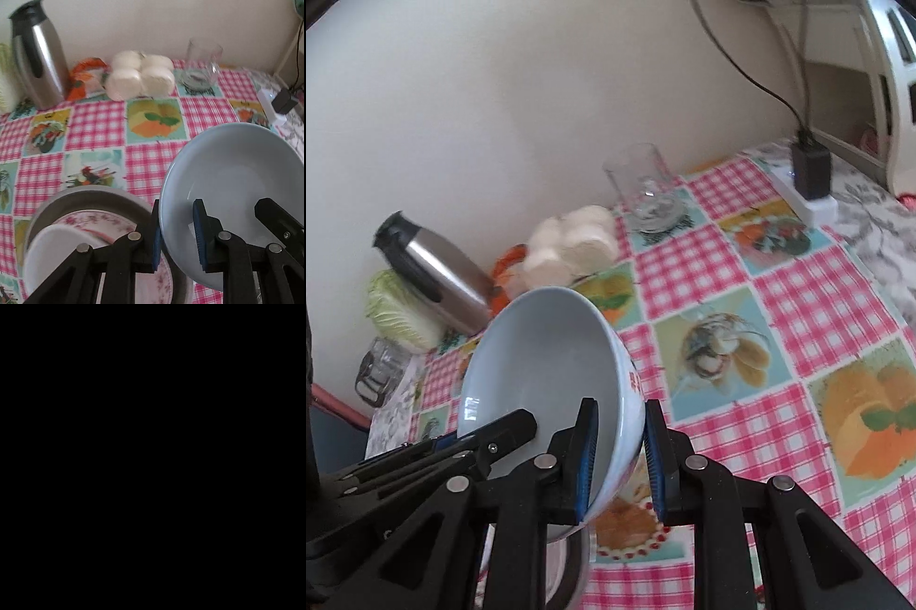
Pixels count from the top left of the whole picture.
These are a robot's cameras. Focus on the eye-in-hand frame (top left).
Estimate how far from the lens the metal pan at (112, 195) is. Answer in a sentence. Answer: The distance from the camera to the metal pan at (112, 195) is 0.213 m.
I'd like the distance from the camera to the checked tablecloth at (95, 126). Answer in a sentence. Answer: The checked tablecloth at (95, 126) has a depth from the camera of 0.335 m.
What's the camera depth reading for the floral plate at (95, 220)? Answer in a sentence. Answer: The floral plate at (95, 220) is at a depth of 0.208 m.
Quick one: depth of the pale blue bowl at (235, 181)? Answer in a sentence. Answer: The z-distance from the camera to the pale blue bowl at (235, 181) is 0.134 m.
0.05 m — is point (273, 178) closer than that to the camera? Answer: No
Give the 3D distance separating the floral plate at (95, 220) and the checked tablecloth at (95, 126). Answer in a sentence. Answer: The direct distance between the floral plate at (95, 220) and the checked tablecloth at (95, 126) works out to 0.195 m.
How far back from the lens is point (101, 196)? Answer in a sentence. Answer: Seen from the camera, point (101, 196) lies at a depth of 0.215 m.
